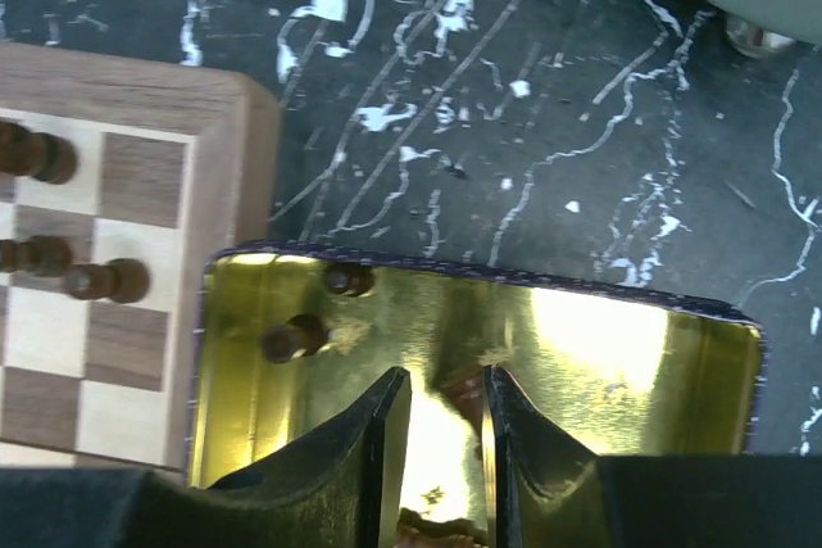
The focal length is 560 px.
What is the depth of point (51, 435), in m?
0.20
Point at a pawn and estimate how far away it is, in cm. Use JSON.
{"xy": [117, 281], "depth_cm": 18.4}
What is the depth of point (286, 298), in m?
0.21
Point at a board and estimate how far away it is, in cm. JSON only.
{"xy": [60, 371], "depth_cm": 20.3}
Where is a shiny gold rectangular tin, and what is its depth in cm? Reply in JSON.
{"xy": [639, 372], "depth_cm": 21.2}
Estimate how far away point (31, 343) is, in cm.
20.2
